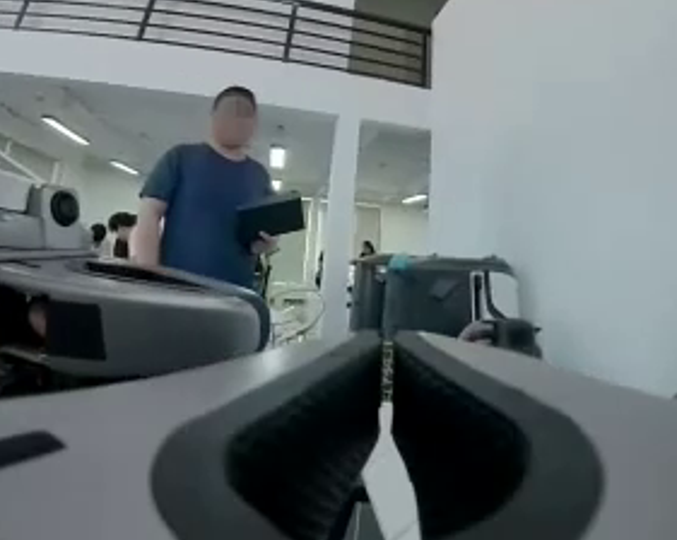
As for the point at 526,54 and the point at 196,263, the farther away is the point at 526,54.
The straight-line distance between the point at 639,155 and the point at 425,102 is 234 cm.
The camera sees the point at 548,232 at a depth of 172 cm.
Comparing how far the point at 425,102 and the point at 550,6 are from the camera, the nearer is the point at 550,6.
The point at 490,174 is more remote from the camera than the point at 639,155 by 107 cm.
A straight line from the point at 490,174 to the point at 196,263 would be 183 cm long.
